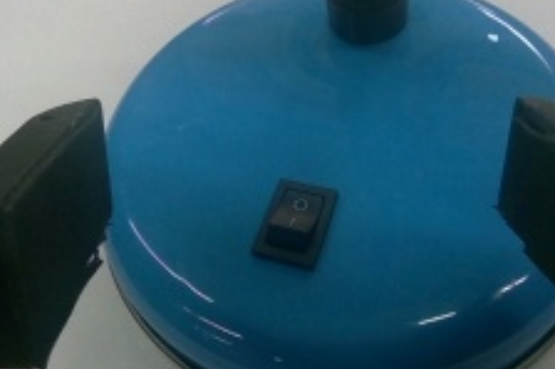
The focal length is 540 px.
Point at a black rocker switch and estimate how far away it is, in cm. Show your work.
Location: (296, 226)
Edge pixels: (283, 262), (307, 184)
Size in pixels = √((307 - 283)² + (262 - 184)²) = 82 px
Actual size ≈ 2.0 cm
Depth = focal length × actual size / size in pixels = 540 × 2.0 / 82 = 13.2 cm
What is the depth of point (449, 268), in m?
0.117
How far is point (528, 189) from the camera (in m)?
0.091
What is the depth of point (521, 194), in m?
0.093
